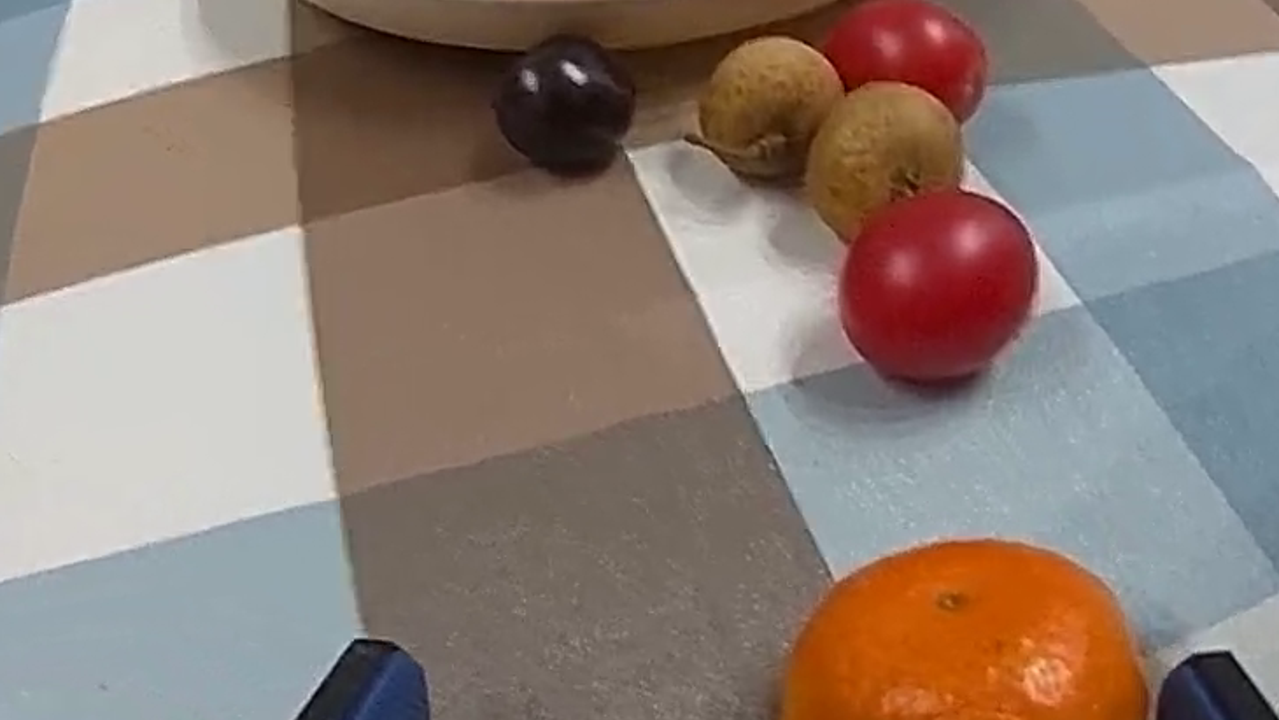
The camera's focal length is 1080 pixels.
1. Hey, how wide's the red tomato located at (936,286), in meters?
~0.029 m
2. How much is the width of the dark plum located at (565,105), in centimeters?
~2.5 cm
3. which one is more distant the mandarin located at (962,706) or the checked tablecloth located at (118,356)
the checked tablecloth
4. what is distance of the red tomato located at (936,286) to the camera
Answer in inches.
~6.2 in
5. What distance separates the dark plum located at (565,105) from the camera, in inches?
~7.6 in
